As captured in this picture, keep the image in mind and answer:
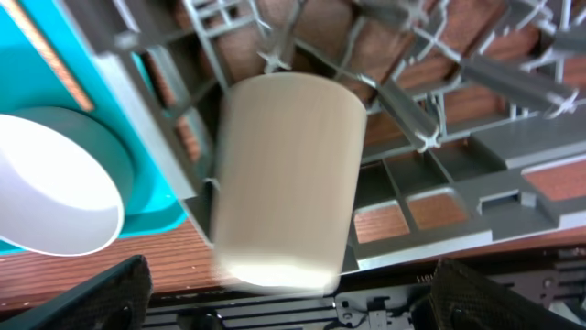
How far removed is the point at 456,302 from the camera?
0.08m

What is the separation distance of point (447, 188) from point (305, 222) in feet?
0.34

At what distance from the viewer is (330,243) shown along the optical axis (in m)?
0.12

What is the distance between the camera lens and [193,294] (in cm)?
32.7

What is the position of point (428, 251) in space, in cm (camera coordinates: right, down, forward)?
(7.0, 4.4, 15.0)

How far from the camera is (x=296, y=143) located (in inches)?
4.93

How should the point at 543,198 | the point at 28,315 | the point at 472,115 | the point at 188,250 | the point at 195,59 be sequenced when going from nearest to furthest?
the point at 28,315
the point at 543,198
the point at 195,59
the point at 472,115
the point at 188,250

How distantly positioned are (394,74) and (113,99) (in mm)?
196

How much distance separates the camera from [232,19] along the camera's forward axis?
178 mm

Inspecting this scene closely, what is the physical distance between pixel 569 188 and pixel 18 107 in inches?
17.21

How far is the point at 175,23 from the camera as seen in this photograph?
0.551 feet

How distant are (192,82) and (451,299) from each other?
153mm

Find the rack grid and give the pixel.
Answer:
(476, 83)

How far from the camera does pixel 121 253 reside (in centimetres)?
30.2

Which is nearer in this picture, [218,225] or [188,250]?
[218,225]

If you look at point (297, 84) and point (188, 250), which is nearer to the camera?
point (297, 84)

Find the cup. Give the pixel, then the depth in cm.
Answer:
(288, 174), 12.2 cm

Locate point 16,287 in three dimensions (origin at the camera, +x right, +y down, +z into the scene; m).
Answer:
(-0.311, 0.140, 0.335)

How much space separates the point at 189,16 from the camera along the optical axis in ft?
0.58
